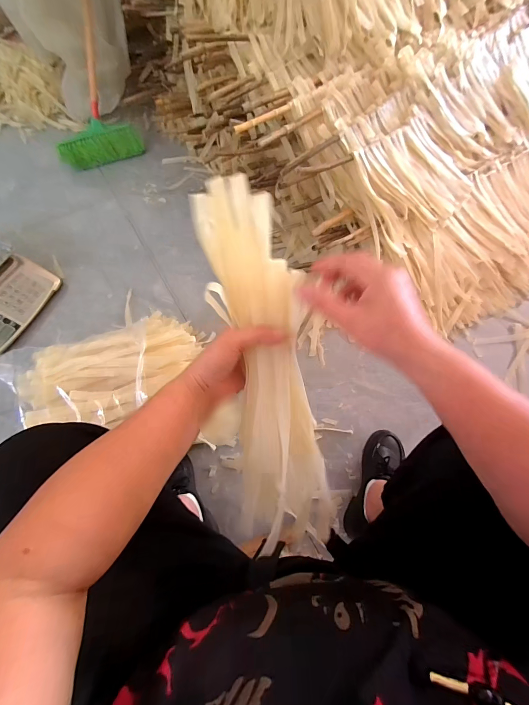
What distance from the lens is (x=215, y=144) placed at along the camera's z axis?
1108mm

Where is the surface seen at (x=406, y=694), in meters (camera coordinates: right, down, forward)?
(0.080, 0.193, 0.174)

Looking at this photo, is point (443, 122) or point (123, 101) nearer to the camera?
point (443, 122)

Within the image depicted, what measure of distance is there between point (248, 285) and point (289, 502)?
23.9 cm

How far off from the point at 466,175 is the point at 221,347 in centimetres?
105.1

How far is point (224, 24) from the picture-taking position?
897mm

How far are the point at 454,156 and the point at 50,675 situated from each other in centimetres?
129.3

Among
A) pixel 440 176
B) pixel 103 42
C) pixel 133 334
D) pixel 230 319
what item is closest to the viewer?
pixel 230 319

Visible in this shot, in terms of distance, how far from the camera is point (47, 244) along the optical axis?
101.8 centimetres

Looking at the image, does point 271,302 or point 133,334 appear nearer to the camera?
point 271,302

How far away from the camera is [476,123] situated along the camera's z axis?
3.102 ft

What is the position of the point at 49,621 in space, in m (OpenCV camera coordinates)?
(-0.140, 0.176, 0.202)

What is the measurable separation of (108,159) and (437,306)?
125.2cm

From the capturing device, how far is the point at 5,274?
85.2 cm

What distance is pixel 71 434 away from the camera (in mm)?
376

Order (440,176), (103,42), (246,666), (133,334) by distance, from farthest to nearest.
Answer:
1. (103,42)
2. (440,176)
3. (133,334)
4. (246,666)

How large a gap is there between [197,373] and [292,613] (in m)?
0.215

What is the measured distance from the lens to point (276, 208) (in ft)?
3.325

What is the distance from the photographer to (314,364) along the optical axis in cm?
85.6

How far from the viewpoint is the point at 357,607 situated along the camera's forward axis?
22.6cm

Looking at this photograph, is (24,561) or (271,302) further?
(271,302)

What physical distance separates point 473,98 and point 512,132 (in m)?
0.207

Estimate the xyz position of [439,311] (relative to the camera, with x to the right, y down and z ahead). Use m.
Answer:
(0.491, -0.116, 0.864)
